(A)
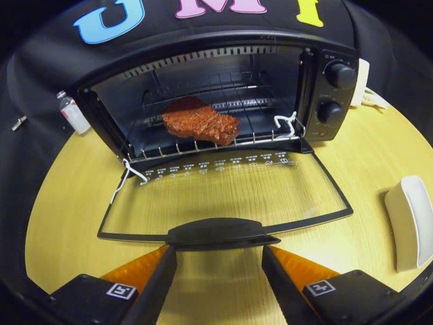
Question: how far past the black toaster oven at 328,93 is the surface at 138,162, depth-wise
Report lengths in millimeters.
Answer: 81 mm

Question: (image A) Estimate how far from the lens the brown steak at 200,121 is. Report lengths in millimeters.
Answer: 182 mm

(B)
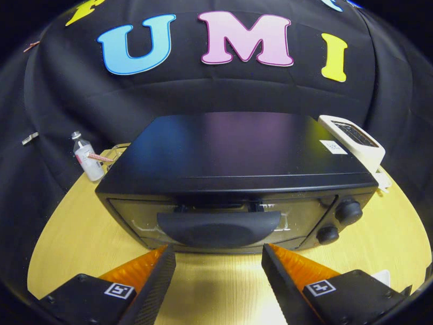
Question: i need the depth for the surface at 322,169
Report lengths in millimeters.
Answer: 164 mm

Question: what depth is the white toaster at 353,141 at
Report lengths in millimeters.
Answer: 295 mm

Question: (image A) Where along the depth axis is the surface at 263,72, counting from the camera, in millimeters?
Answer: 289 mm

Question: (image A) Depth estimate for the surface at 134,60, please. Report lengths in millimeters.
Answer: 131 mm

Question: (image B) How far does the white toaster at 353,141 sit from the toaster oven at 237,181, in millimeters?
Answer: 319 mm

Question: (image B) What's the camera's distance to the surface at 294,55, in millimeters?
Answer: 533 mm

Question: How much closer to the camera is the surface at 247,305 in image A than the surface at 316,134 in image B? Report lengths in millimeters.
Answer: 119 mm

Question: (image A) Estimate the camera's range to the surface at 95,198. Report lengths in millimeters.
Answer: 260 mm

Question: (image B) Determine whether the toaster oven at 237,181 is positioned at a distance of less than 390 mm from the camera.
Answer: yes

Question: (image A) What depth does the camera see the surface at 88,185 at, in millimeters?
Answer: 289 mm

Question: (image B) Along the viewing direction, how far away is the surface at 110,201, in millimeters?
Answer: 164 mm

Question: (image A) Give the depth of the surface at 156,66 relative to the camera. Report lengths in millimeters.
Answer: 149 mm

